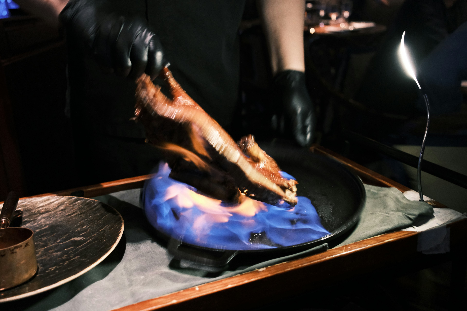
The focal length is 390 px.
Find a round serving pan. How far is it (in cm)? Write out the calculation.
Pixel: (313, 186)
Endpoints: (176, 259), (355, 176)
Apparent span = √((355 - 176)² + (259 - 176)²) = 197 px
Real span ≈ 31.5 cm
Depth = focal length · real span / apparent span = 390 · 31.5 / 197 = 62.4 cm
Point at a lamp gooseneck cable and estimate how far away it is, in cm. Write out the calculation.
Pixel: (423, 149)
Endpoints: (420, 200), (426, 94)
Apparent span = √((426 - 420)² + (200 - 94)²) = 106 px
Real span ≈ 16.0 cm
Depth = focal length · real span / apparent span = 390 · 16.0 / 106 = 58.9 cm
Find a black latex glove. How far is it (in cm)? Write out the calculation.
Pixel: (294, 107)
Endpoints: (286, 71), (302, 146)
Apparent span = √((302 - 286)² + (146 - 71)²) = 77 px
Real span ≈ 15.6 cm
Depth = focal length · real span / apparent span = 390 · 15.6 / 77 = 79.0 cm
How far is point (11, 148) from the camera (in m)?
0.93
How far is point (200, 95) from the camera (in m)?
0.85
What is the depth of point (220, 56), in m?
0.85
